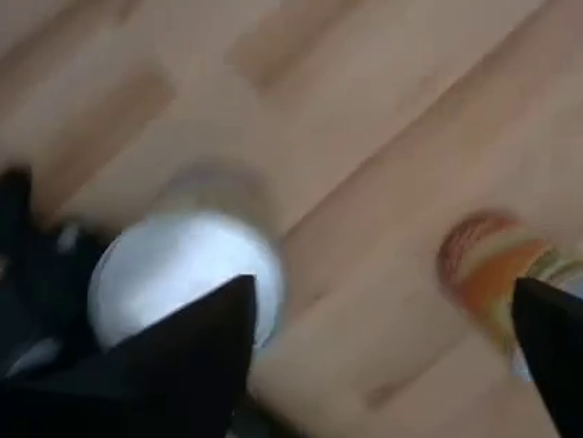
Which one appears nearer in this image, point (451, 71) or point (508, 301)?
point (508, 301)

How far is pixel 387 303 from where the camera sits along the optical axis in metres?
0.290

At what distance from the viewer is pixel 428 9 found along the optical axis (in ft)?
0.783

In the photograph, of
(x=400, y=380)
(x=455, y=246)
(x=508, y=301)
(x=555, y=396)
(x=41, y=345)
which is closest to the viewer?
(x=555, y=396)

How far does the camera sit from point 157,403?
63mm

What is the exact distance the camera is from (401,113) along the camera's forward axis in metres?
0.255

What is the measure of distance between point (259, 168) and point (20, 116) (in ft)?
0.397

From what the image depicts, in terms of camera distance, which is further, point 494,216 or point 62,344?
point 494,216

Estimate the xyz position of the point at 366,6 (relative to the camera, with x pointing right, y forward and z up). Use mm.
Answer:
(40, 237, 112)

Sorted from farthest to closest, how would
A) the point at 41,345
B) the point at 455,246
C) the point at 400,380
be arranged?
1. the point at 400,380
2. the point at 455,246
3. the point at 41,345

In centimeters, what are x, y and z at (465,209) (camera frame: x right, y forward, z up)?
(10.8, 27.3, 0.6)

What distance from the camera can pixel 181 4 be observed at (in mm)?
235

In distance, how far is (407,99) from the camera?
253mm

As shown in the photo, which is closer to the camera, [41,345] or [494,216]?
[41,345]

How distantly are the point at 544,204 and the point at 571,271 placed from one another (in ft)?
0.341

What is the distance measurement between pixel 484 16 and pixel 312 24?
9.6cm

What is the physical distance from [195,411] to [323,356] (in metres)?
0.235

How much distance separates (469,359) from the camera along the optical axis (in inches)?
12.06

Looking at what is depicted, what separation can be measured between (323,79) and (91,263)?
15.5 centimetres

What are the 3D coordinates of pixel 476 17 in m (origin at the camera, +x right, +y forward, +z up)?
(0.102, 0.240, 0.111)

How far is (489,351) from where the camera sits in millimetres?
305

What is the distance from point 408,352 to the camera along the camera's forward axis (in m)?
0.302

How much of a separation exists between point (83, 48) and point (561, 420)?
0.253m
